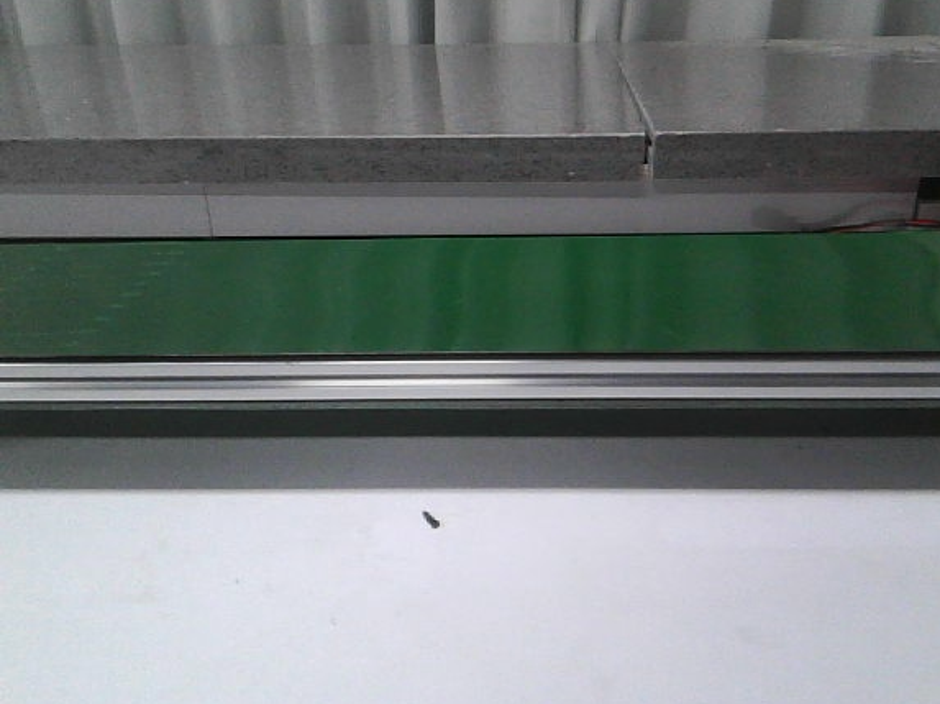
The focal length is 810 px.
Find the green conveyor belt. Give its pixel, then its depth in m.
(817, 291), 0.414 m
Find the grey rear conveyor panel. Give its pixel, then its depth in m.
(315, 210), 0.689 m
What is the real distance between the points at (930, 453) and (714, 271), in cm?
14.0
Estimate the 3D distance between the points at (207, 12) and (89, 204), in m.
0.725
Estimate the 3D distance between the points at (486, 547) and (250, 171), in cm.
43.5
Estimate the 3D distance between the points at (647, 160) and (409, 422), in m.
0.321
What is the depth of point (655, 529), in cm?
35.5
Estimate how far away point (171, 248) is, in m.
0.486
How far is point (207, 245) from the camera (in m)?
0.488
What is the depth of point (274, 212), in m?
0.690
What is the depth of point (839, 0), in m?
1.237
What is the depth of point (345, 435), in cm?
42.3
